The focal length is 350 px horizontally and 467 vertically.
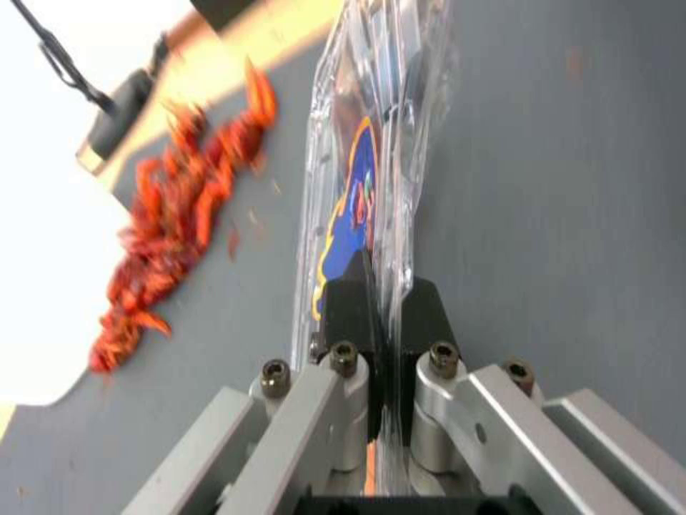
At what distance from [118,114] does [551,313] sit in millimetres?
683

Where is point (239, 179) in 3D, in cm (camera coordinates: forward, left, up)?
(34.0, 10.3, 5.7)

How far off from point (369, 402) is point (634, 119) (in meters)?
0.17

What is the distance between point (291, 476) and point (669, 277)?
0.16m

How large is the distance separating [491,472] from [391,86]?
10.8 cm

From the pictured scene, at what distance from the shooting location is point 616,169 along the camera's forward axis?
0.16 metres

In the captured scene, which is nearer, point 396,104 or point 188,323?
point 396,104

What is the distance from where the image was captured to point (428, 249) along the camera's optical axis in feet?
0.67

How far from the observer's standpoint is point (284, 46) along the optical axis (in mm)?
392

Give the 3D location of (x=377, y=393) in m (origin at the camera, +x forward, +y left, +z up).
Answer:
(0.099, -0.009, -0.029)

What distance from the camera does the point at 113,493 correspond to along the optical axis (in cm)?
27.6

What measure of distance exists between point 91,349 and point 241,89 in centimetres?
25.7

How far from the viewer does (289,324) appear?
0.786 ft

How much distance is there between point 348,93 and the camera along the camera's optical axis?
0.16 m

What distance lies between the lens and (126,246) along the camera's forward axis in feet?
1.19

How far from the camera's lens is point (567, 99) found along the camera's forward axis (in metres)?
0.19

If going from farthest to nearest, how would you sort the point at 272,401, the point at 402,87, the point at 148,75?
the point at 148,75 > the point at 402,87 > the point at 272,401

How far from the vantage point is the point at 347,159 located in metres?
0.16

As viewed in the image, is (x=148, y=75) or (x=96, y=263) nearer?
(x=96, y=263)

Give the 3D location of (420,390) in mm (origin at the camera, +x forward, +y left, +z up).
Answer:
(90, -19, -26)

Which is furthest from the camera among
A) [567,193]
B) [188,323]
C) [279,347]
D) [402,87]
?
[188,323]

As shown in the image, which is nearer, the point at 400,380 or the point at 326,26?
the point at 400,380

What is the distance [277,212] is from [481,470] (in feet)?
0.79
